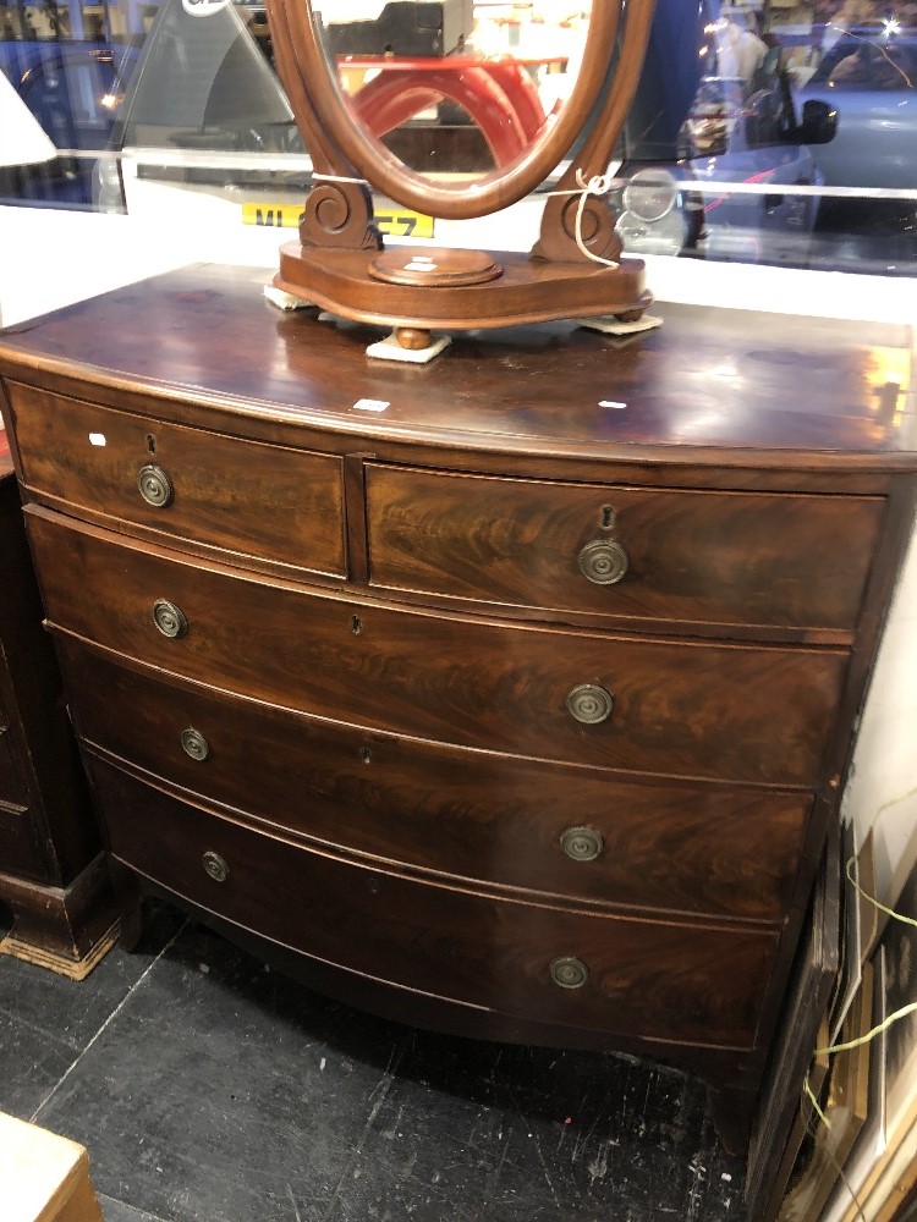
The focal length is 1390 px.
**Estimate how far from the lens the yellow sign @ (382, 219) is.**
368.5 cm.

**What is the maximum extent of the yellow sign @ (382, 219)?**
50.0 cm.

